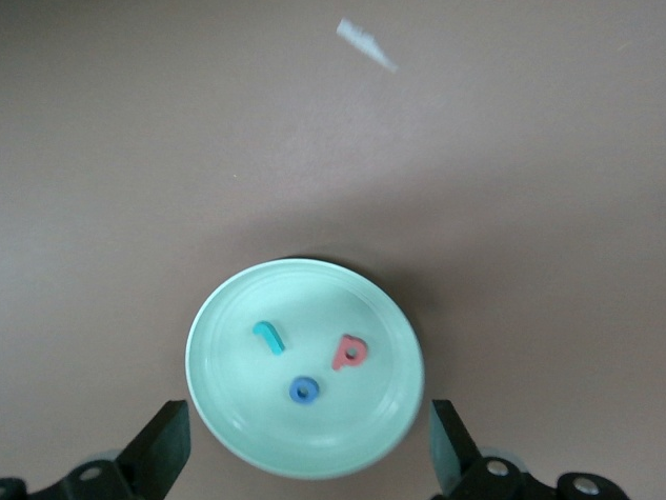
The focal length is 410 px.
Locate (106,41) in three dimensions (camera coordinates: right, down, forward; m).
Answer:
(-0.178, -0.164, 0.321)

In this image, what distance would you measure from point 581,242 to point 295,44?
0.271 meters

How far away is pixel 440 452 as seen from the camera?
133mm

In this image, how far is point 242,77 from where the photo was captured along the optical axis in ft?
1.042

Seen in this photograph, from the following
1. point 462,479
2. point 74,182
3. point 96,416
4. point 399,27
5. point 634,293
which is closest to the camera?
point 462,479

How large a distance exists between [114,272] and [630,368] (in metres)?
0.450

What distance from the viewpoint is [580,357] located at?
1.107 ft

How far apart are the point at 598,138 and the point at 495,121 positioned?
78 mm

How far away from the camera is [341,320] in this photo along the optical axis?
0.343m

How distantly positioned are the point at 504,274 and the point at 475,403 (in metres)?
0.119

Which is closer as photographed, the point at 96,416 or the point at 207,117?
the point at 207,117

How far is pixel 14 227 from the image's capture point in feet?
1.177

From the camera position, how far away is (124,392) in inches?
15.00

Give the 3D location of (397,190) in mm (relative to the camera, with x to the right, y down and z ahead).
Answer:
(51, -48, 324)

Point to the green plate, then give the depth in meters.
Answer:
(223, 414), 0.356 meters

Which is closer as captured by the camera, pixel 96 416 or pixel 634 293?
pixel 634 293

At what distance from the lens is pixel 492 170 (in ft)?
1.033

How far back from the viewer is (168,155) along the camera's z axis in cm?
33.4
